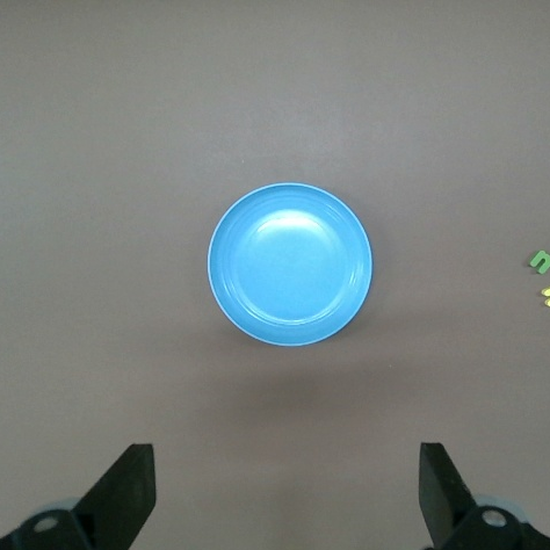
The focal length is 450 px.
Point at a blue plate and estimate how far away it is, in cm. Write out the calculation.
Position in the image: (288, 255)
Opposite edges: (208, 264), (371, 264)
Apparent span = 371 - 208 = 163 px
True span ~ 19.6 cm
Distance = focal length * true span / apparent span = 450 * 19.6 / 163 = 54.1 cm
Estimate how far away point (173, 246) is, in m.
0.558
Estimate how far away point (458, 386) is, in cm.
58.8
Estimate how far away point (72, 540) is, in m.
0.097
